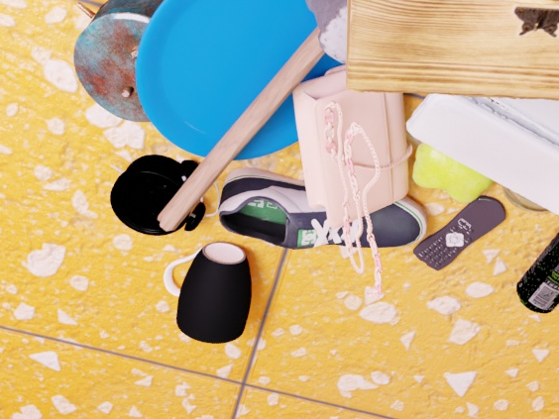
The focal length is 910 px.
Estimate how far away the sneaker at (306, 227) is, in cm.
101.3
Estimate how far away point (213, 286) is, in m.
1.039
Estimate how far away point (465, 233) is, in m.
1.052
